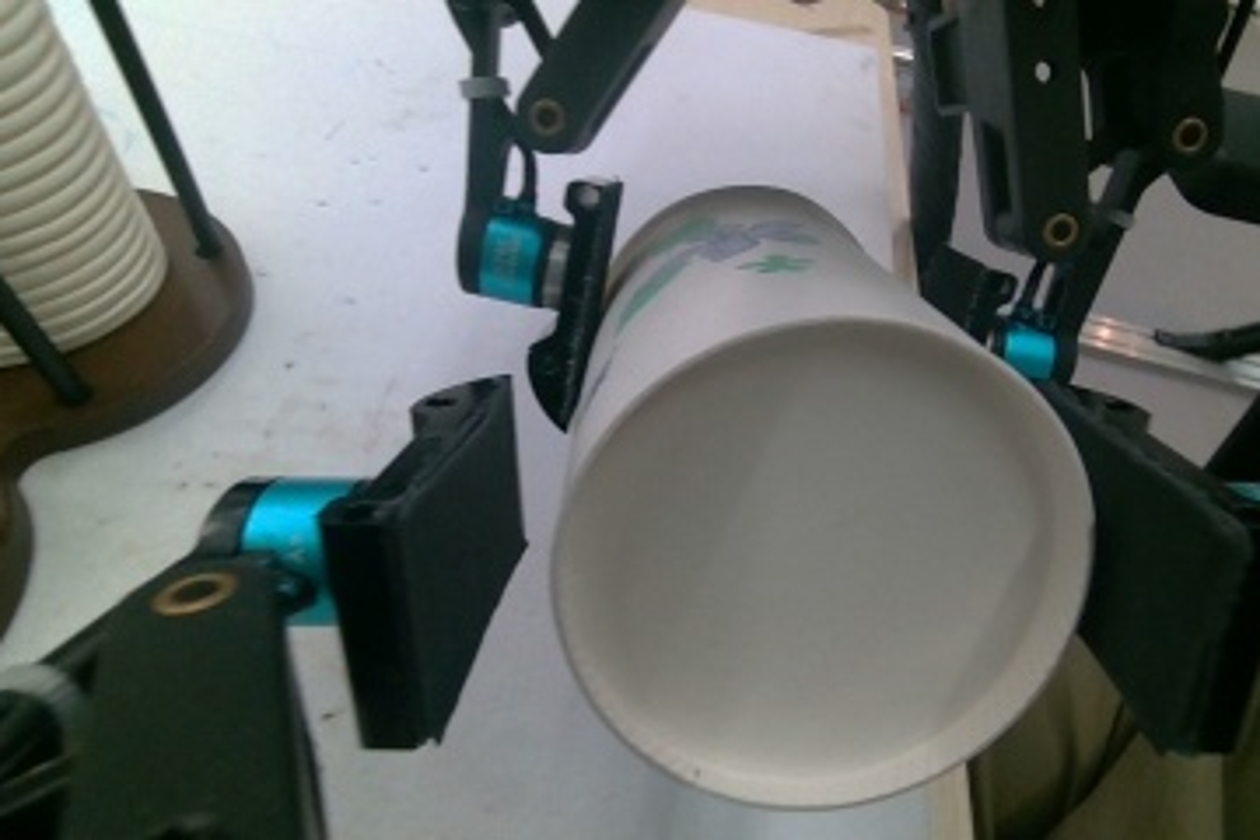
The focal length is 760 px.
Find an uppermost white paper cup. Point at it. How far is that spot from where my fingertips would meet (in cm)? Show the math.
Where the fingertips would meet: at (769, 462), depth ≈ 11.2 cm
Uppermost white paper cup: at (827, 530), depth ≈ 7.4 cm
Forward = object depth - fingertip depth = 7.4 - 11.2 = -3.8 cm
Right of the fingertips ≈ 0.2 cm
Down from the fingertips ≈ 0.4 cm
Total distance = √(forward² + right² + down²) = √((-3.8)² + 0.2² + 0.4²) = 3.8 cm
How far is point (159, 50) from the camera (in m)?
0.341
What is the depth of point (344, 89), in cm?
33.8
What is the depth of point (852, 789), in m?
0.077
